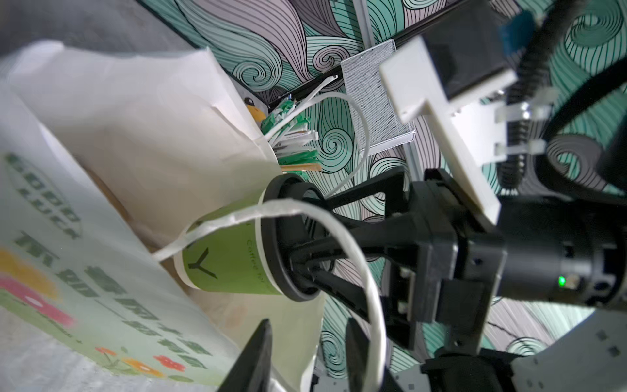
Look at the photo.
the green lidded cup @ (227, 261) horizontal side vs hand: left
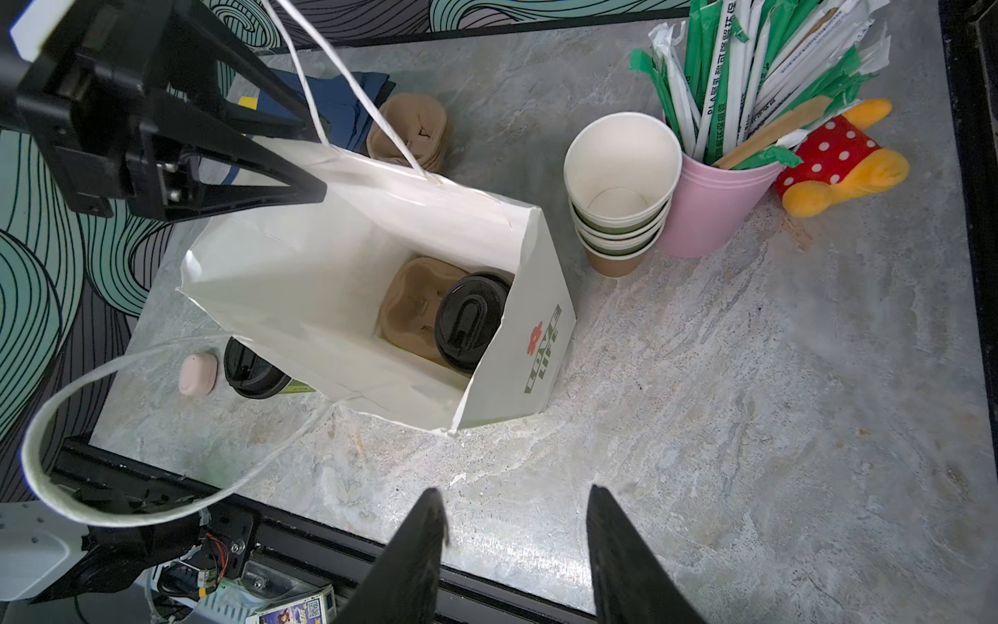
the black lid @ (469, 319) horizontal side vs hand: left
